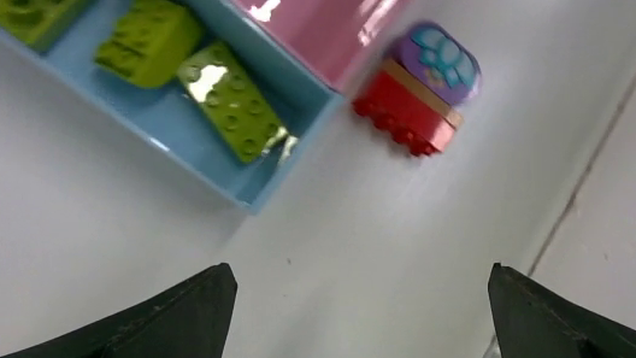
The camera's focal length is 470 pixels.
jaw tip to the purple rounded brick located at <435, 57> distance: 19.9 cm
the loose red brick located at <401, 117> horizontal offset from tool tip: right by 2.1 cm
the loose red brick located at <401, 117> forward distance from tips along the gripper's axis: 15.7 cm
